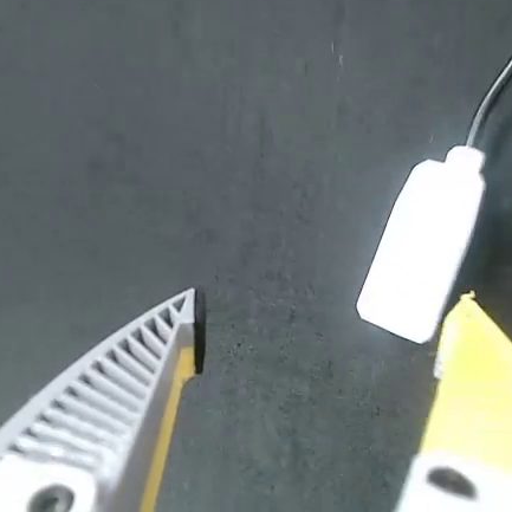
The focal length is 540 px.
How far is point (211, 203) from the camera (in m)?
0.202
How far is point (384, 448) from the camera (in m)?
0.173
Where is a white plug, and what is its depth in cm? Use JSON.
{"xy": [421, 251], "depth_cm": 14.8}
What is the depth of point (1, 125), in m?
0.251
